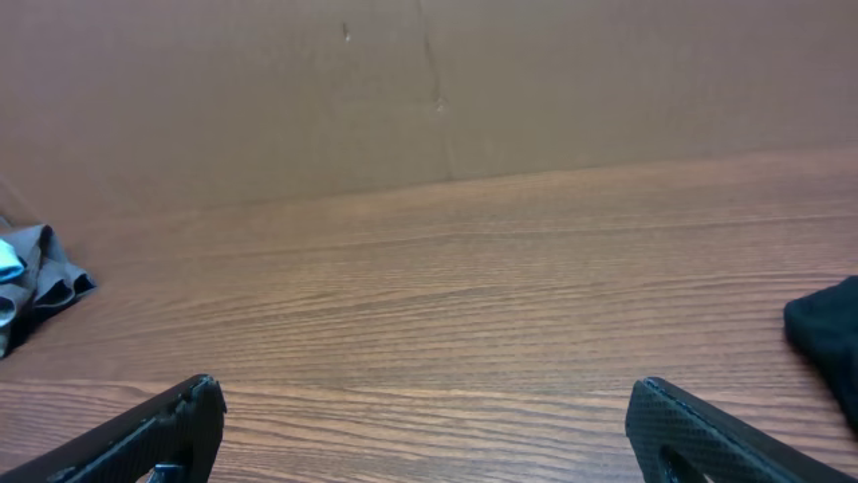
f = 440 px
- How much approach distance remains between the fingertips and the black garment @ <821, 315>?
- Roughly 16.2 cm
- what's the side-to-side gap from the fingers to the black garment @ <821, 315>
- Right by 25.3 cm
